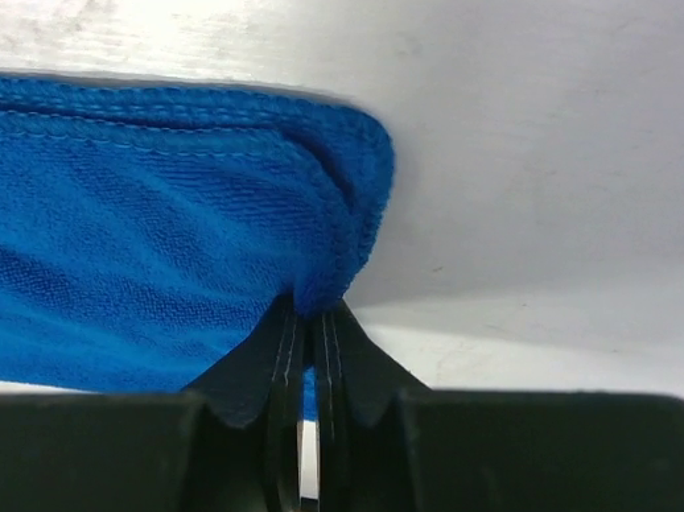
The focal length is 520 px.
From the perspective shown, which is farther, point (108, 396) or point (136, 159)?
point (136, 159)

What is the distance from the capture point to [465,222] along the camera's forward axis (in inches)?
4.62

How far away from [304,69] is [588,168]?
5.8 cm

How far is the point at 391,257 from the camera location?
13.1 centimetres

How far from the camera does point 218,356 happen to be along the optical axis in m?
0.168

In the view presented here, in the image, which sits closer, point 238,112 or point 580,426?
point 580,426

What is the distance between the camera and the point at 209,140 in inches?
3.84

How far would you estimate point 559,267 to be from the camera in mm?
128

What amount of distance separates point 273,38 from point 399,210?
0.048 meters

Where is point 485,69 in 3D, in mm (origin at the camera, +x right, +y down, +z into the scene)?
(24, -31, 86)

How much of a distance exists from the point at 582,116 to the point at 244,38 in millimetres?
60

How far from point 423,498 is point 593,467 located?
0.010 m

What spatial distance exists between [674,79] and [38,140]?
0.117 meters

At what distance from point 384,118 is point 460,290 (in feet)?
0.198

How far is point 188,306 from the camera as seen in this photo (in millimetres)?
146

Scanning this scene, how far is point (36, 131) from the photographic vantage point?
0.100 meters

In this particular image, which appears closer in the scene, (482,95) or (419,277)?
(482,95)

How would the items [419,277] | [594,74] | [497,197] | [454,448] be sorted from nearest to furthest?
[454,448], [594,74], [497,197], [419,277]

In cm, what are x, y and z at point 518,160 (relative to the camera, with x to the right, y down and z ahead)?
(3.4, -1.9, 10.2)

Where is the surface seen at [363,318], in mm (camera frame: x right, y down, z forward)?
(6, 18, 156)

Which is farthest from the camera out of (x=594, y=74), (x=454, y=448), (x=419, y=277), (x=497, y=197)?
(x=419, y=277)

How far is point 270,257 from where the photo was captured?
4.91 inches

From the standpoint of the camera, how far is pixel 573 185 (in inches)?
4.16
